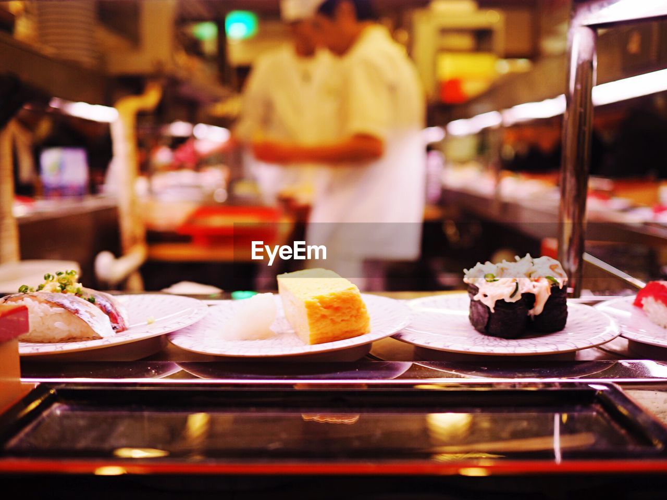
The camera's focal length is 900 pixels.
The camera's distance to the gunkan maki sushi seen at (517, 297) comes out to 56.3 cm.
The length of the white ceramic plate seen at (285, 334) is about 15.1 cm.
To grasp the metal pole seen at (576, 150), the gripper must open about 1.7 cm.
From the lens, the white ceramic plate seen at (285, 334) is about 58.0 cm away.
Side to side, the width of the gunkan maki sushi seen at (517, 297) is about 6.1 cm.
